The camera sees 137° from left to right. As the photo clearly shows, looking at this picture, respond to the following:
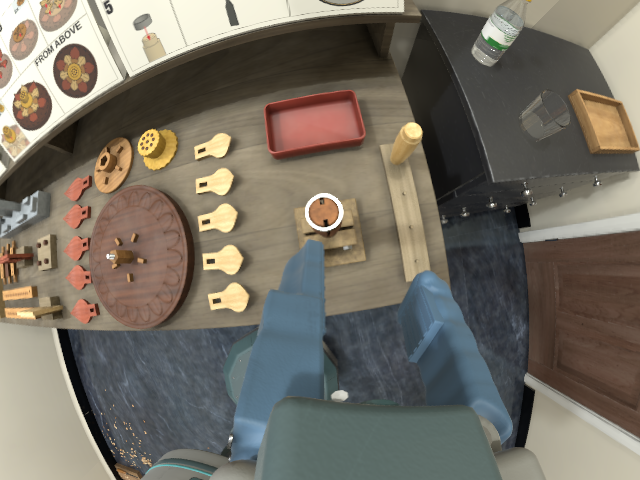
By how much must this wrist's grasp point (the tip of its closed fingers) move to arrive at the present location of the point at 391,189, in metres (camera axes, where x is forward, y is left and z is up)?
(0.265, -0.117, 0.097)

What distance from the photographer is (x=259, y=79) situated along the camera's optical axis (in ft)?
1.50

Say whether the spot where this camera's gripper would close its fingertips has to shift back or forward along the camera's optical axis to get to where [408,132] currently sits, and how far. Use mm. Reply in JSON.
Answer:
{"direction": "forward", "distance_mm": 157}

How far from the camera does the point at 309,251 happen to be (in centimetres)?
12.8

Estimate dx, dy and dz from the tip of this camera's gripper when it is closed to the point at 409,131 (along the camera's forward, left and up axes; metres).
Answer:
(0.157, -0.115, 0.154)

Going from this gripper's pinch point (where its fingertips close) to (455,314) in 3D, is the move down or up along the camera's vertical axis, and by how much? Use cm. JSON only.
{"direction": "down", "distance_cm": 2.0}

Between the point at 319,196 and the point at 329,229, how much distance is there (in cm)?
2.8

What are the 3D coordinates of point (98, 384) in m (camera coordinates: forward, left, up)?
(1.258, 1.609, -1.050)

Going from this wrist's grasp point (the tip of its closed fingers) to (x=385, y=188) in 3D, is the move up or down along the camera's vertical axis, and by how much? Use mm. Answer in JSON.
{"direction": "up", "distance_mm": 101}

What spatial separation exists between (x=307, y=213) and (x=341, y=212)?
0.089ft

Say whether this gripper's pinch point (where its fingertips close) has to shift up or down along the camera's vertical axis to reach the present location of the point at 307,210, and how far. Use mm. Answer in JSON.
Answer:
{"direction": "up", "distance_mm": 39}

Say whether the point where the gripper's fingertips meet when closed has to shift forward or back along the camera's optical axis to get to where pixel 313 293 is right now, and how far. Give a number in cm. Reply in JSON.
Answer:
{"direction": "back", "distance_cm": 5.2}

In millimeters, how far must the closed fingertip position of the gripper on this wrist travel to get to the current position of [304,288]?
50

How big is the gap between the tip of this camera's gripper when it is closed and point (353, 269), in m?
0.28

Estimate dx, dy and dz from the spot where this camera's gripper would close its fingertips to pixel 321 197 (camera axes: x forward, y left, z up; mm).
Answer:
(65, -2, 50)

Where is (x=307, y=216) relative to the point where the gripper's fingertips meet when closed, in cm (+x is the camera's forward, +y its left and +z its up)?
(6.2, 0.9, 3.4)

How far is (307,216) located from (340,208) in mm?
27

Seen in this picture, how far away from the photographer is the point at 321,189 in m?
0.43

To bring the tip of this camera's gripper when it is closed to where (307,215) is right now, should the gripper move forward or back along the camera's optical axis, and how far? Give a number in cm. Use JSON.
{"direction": "forward", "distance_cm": 6.2}

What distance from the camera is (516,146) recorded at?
1.306ft
